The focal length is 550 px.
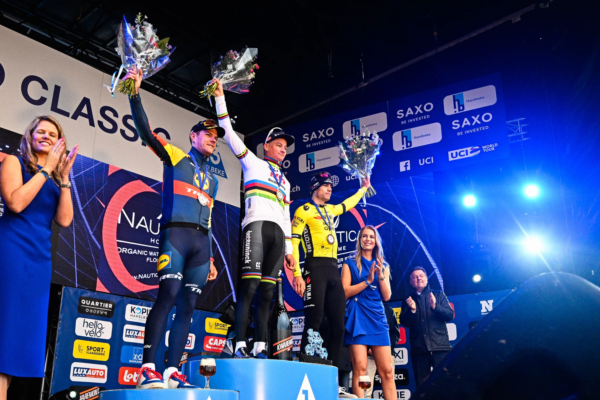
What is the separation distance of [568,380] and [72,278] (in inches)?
311

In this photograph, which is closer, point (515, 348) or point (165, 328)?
point (515, 348)

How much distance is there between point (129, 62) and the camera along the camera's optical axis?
141 inches

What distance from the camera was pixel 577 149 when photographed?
7.01 m

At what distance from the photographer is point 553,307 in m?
1.02

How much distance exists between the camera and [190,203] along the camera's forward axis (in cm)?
365

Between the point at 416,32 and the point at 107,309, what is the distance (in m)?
6.82

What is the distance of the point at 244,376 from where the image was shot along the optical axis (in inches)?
130

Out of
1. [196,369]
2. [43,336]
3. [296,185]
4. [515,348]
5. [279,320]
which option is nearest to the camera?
[515,348]

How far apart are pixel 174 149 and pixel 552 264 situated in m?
6.09

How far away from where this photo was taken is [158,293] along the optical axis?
3311 millimetres

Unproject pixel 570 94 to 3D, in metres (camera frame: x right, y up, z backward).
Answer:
(3.57, 1.39, -7.41)

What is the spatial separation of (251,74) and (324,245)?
5.60ft

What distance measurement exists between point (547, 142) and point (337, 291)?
5.01 metres

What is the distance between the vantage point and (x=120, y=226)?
873cm

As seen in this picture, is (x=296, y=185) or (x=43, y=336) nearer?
(x=43, y=336)

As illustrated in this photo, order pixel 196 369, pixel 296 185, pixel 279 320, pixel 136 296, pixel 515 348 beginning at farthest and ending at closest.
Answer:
1. pixel 296 185
2. pixel 136 296
3. pixel 279 320
4. pixel 196 369
5. pixel 515 348

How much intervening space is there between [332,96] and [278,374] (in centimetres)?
803

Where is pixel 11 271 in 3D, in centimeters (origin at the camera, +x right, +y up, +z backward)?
(-137, -34, -259)

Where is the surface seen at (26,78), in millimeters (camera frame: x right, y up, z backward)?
(-4165, 1848, -8399)

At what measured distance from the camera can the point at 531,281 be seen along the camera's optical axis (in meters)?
1.09

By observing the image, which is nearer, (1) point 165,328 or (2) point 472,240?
(1) point 165,328

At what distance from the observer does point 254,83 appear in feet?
35.1
